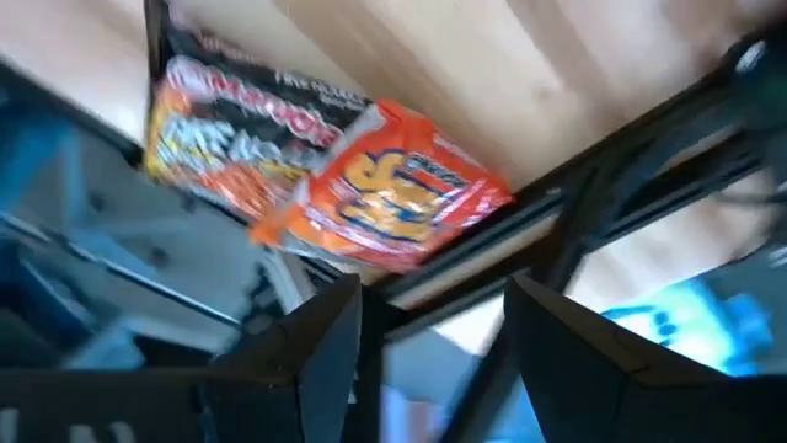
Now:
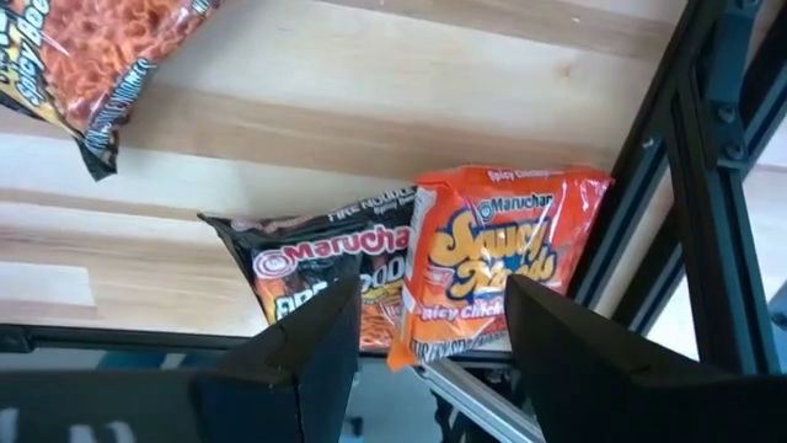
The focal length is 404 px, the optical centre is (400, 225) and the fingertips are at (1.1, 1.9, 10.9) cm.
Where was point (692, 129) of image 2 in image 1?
[588, 202]
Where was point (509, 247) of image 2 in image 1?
[408, 202]
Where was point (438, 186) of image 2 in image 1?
[393, 118]
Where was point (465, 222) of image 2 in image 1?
[393, 162]
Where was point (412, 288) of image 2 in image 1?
[312, 185]
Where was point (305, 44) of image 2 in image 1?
out of view
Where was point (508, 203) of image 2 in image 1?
[432, 168]
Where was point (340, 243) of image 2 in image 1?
[270, 102]
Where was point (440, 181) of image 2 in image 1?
[397, 116]
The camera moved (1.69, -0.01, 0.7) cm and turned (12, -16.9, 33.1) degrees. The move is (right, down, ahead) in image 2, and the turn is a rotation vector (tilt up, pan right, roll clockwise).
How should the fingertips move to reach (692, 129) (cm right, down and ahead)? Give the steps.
Match in image 1: (588, 202)
Lens distortion: small, but there's too little parallax to triangulate reliably
Depth by eye ~ 20.0 cm
Right of the camera ~ 14.7 cm
Down from the camera ~ -4.8 cm
Offset = (right, down, depth) - fingertips = (14.7, -4.8, 20.0) - (1.1, 1.9, 10.9) = (13.6, -6.7, 9.1) cm
Between the fingers? no
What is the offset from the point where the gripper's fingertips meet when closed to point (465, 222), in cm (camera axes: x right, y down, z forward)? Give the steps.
Match in image 1: (393, 162)
Lens distortion: small
Corrected for the turn = (393, 162) rotated by (-12, 16.9, -33.1) degrees = (498, 222)
Disparity in x = 498 - 465 = 33 px
Pixels from centre = 498 - 400 = 98 px
Depth = (focal length * move right - pixels from centre * move ahead) / disparity = (404 * 1.69 - 98 * 0.7) / 33 = (682.76 - 68.6) / 33 = 614.16 / 33 = 18.6 cm
Right of the camera = (x - centre x) * depth / focal length = (465 - 400) * 18.6 / 404 = 3.0 cm
Down from the camera = (y - centre y) * depth / focal length = (222 - 225) * 18.6 / 404 = -0.1 cm
Offset = (right, down, depth) - fingertips = (3.0, -0.1, 18.6) - (1.1, 1.9, 10.9) = (1.9, -2.0, 7.7) cm
Between the fingers? no
